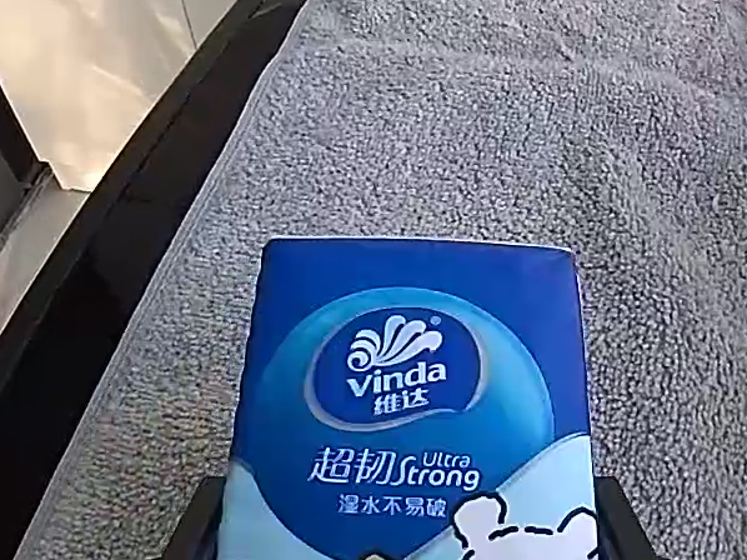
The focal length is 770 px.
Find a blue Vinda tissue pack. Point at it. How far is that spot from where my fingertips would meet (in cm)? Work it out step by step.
Where the fingertips would meet: pixel (402, 503), depth ≈ 13.1 cm
Blue Vinda tissue pack: pixel (404, 464), depth ≈ 10.1 cm
Forward = object depth − fingertip depth = 10.1 − 13.1 = -3.0 cm
Right of the fingertips ≈ 0.0 cm
Down from the fingertips ≈ -1.3 cm
Distance = √(forward² + right² + down²) = √((-3.0)² + 0.0² + (-1.3)²) = 3.3 cm
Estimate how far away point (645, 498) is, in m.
0.157
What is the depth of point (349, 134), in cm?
22.3
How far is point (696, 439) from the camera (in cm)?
16.3
